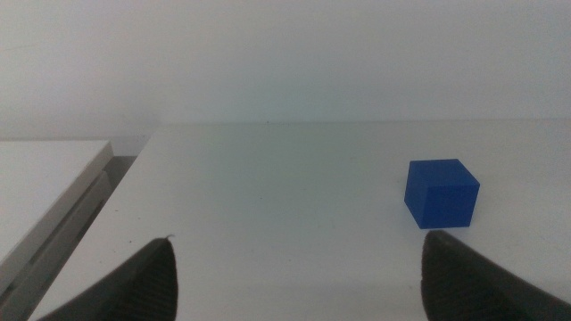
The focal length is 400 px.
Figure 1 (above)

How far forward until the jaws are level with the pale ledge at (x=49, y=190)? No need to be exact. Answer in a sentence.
The pale ledge at (x=49, y=190) lies ahead of the gripper tips, along the gripper axis, by 326 mm.
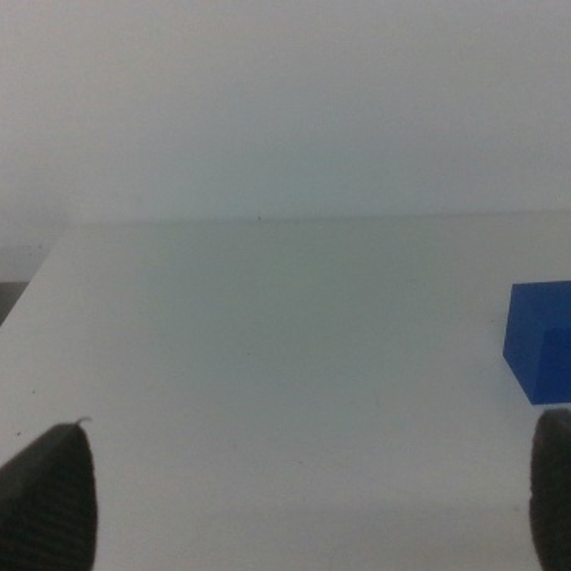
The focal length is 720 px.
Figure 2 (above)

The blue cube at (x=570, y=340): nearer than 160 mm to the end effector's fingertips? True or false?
False.
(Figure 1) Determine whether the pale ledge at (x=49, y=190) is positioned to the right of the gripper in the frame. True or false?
False.
